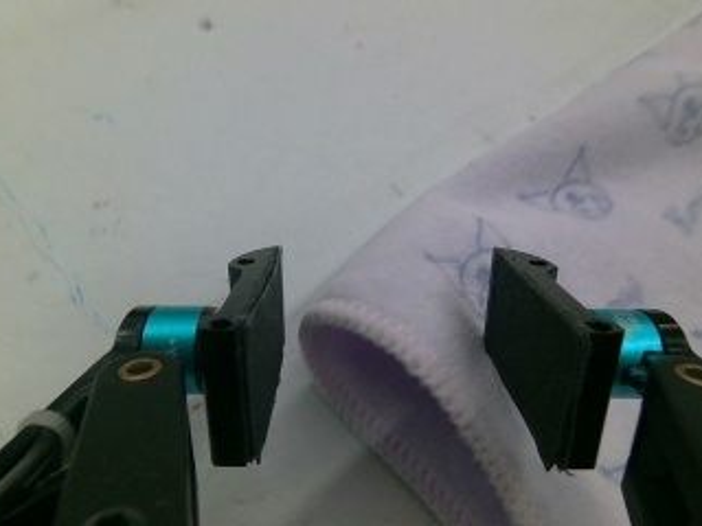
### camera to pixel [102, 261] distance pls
12.4 centimeters.

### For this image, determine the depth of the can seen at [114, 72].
No can in view.

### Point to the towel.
[402, 384]

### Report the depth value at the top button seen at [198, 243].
Not in view.

